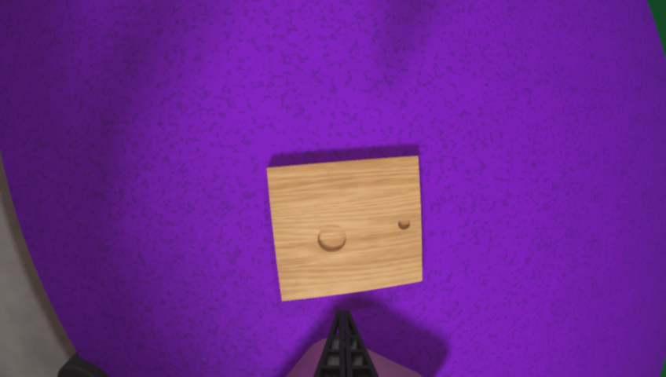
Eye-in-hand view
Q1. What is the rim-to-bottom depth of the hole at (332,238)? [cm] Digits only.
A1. 0.4

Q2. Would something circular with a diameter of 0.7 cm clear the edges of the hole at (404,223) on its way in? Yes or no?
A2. yes

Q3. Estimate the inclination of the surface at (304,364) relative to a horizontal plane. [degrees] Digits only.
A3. 90

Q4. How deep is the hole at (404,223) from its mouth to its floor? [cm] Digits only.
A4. 0.4

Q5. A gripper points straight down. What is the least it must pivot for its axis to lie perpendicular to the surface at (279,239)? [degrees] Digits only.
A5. 0

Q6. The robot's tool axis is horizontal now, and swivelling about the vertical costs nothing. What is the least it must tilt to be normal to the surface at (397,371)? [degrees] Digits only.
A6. 0

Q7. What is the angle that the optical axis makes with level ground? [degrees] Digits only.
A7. 80

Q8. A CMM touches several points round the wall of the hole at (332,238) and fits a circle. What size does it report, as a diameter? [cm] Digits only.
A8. 2.7

